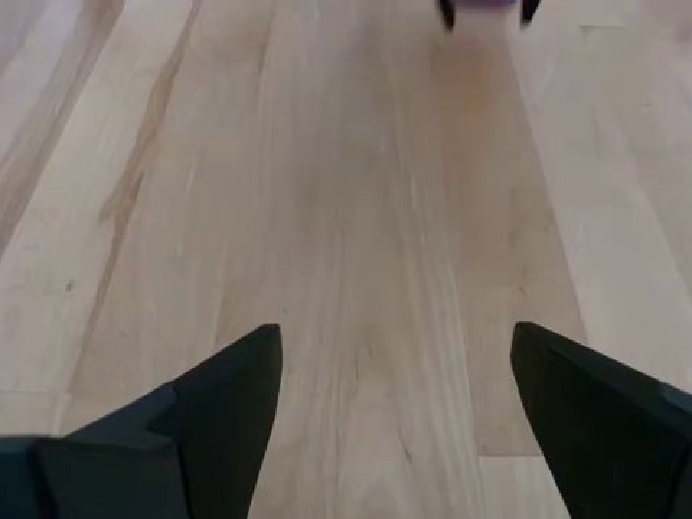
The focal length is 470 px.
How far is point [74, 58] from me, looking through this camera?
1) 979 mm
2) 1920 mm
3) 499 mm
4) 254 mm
4)
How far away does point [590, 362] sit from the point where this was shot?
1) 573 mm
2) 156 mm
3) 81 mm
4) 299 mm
3)
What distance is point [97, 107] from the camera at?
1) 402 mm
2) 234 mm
2)
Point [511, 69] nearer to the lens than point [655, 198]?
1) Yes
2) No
2)
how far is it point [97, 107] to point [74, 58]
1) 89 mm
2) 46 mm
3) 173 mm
2)
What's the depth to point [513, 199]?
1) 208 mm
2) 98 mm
1)
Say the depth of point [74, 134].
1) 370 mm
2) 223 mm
2)
